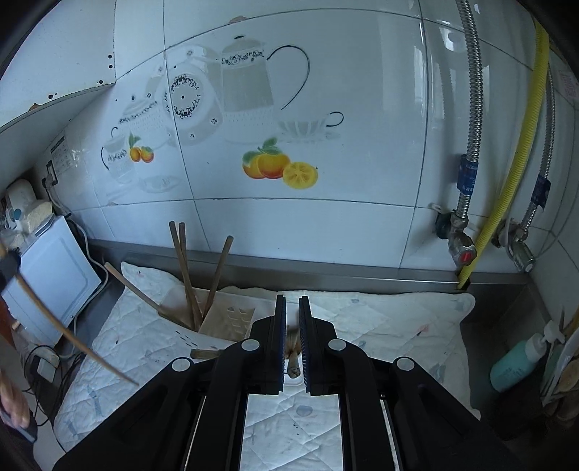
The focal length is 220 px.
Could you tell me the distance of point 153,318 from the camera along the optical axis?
0.408 meters

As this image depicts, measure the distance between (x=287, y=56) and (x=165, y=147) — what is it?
223 mm

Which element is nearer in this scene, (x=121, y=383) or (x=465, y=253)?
(x=465, y=253)

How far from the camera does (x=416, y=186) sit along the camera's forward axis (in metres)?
0.243

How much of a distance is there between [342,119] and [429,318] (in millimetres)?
349

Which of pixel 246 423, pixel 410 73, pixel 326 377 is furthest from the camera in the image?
pixel 246 423

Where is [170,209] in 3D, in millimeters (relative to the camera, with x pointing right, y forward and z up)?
(-212, 358, 67)

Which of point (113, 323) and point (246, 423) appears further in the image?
point (113, 323)

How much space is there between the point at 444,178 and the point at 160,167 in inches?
16.56

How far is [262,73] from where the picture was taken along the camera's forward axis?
0.200 m

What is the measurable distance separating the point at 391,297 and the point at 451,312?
0.435ft

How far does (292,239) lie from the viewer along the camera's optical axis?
1.118ft

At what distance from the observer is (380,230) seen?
0.296 meters

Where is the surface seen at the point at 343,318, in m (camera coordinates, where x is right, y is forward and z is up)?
(0.096, 0.366, -0.124)

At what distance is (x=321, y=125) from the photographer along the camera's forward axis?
22.9cm

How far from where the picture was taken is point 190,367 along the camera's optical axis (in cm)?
6.4

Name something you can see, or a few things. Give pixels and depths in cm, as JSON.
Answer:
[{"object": "holder", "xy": [232, 315], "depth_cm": 29.1}]

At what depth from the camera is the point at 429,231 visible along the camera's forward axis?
0.275m
